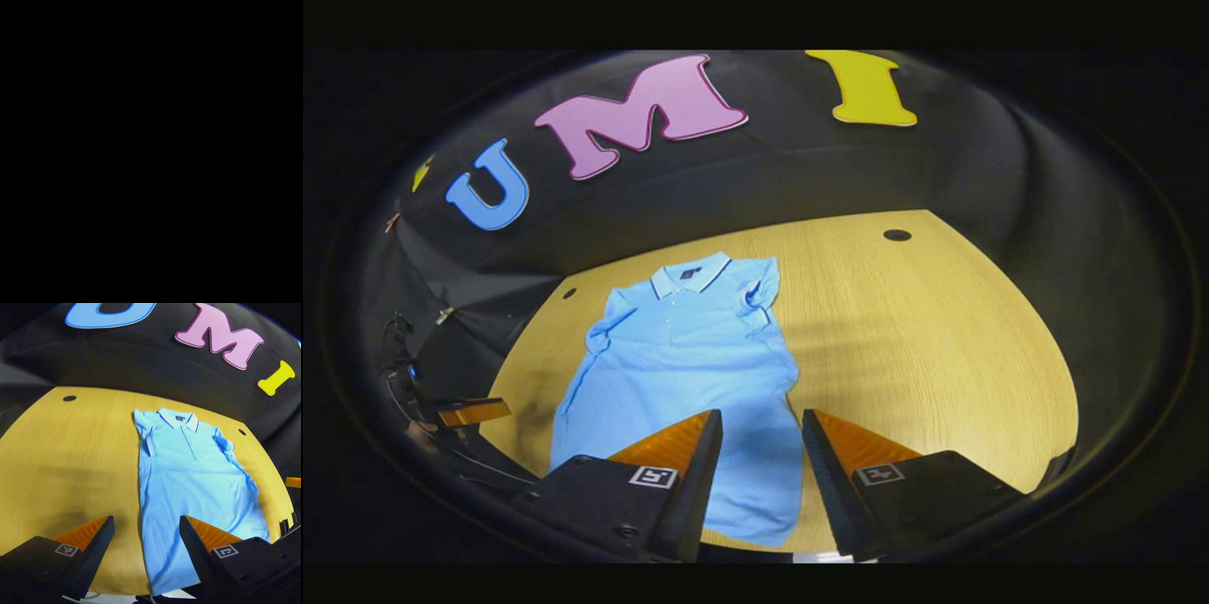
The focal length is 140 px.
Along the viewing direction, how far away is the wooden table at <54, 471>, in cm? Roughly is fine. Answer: 23 cm
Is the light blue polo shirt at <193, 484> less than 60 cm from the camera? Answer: Yes
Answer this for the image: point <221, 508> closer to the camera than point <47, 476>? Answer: No
